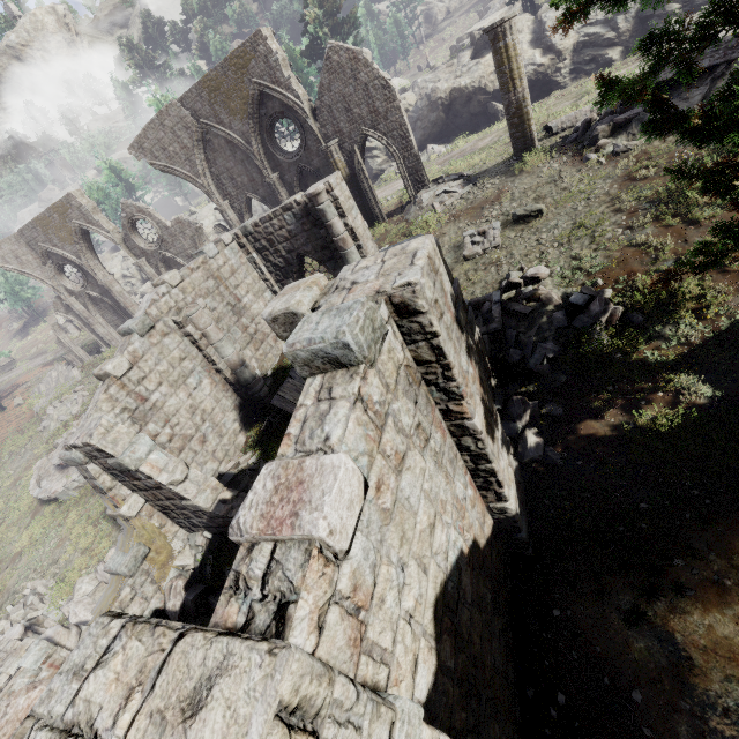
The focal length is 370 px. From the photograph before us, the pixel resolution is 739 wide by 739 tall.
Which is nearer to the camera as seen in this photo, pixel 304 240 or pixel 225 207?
pixel 304 240

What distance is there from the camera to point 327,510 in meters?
2.24

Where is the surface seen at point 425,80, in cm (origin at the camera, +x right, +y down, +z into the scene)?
(435, -2247, 2870)

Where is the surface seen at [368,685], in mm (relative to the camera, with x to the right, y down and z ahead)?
(-4, 2052, 2400)

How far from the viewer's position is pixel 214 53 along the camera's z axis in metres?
78.0

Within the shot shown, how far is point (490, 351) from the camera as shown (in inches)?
361

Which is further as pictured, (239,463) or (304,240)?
(304,240)

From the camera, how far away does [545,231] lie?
40.6ft

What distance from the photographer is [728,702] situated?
4.70 metres

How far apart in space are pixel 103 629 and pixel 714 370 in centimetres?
972

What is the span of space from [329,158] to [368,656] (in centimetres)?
2054

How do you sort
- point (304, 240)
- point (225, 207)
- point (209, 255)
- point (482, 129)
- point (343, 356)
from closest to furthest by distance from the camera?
point (343, 356)
point (209, 255)
point (304, 240)
point (225, 207)
point (482, 129)

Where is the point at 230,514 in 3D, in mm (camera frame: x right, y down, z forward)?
(-3698, 3851, 9820)

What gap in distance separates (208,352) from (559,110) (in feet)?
69.6

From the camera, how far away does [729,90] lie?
2.95m

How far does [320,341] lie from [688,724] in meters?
6.80

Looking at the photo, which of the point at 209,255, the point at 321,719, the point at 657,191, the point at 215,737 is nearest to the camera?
the point at 215,737

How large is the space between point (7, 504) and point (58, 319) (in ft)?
137

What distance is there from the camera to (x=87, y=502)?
16.9 metres

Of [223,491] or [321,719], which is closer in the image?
[321,719]

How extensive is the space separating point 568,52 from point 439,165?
10.4 metres

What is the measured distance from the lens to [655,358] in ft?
25.8

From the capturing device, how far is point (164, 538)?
10625mm
